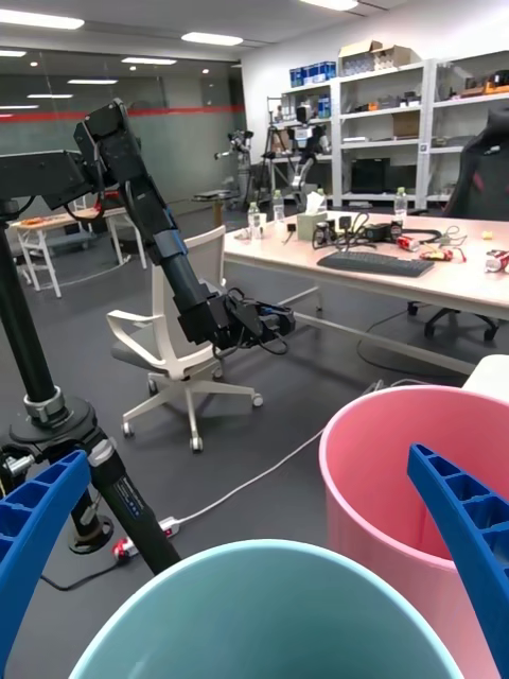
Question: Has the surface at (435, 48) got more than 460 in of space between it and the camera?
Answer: Nope

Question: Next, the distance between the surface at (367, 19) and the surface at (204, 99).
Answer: 2876 mm

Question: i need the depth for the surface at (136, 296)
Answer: 4027 mm

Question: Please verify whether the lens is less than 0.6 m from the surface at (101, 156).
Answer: Yep

